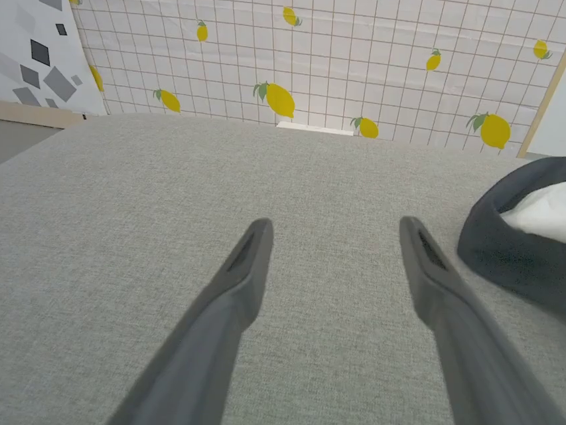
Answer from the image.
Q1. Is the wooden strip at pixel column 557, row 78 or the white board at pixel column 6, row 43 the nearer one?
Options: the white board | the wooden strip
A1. the wooden strip

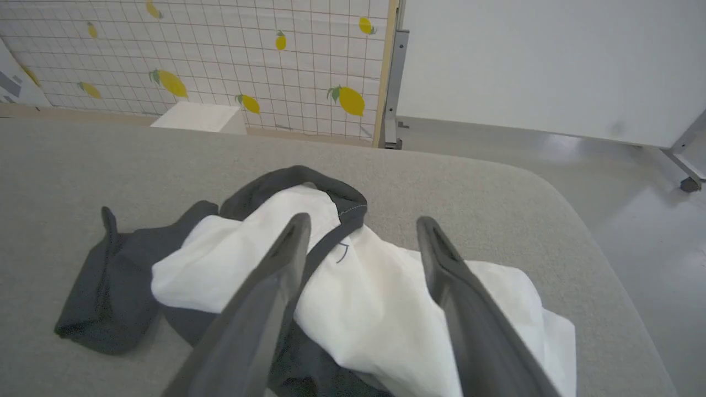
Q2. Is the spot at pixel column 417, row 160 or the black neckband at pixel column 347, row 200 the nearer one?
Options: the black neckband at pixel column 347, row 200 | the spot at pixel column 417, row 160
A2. the black neckband at pixel column 347, row 200

